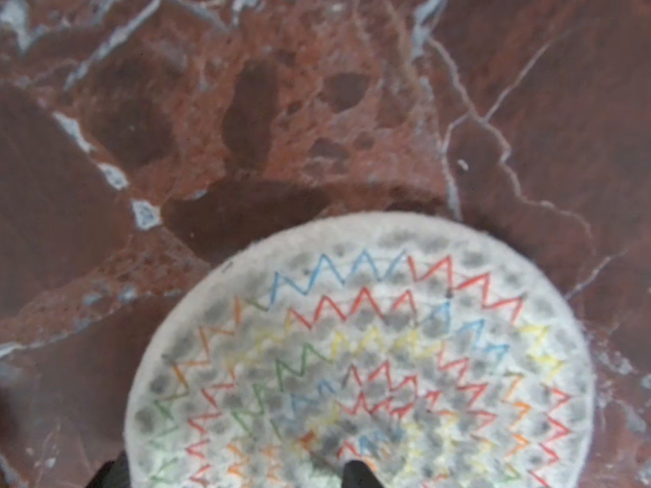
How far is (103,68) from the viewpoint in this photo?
7.4cm

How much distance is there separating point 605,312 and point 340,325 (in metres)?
0.062

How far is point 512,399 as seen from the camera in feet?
0.357

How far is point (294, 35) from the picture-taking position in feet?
0.266

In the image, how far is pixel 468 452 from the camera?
0.111 m

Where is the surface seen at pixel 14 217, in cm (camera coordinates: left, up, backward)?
(6.3, 0.5, -7.7)

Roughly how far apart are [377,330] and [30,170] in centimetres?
7.7

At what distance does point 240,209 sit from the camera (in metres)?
0.088

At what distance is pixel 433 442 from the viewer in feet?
0.355

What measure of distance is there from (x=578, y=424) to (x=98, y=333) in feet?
0.359

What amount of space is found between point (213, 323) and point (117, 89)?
0.047 meters

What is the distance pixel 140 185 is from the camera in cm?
8.2

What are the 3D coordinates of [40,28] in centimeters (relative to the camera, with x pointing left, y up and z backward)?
(5.1, 3.7, -7.0)

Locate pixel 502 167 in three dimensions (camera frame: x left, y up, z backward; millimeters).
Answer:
(-34, 15, -98)

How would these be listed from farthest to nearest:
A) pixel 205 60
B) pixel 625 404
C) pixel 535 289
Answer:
pixel 625 404
pixel 535 289
pixel 205 60

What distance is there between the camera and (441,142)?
9.4cm

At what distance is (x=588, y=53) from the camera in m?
0.095

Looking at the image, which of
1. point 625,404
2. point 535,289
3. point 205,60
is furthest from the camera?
point 625,404

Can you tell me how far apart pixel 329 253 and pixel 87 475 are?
7.9 centimetres

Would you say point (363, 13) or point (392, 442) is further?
point (392, 442)

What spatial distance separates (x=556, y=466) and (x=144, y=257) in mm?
106

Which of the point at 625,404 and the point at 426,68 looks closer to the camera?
the point at 426,68

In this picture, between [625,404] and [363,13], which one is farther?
[625,404]
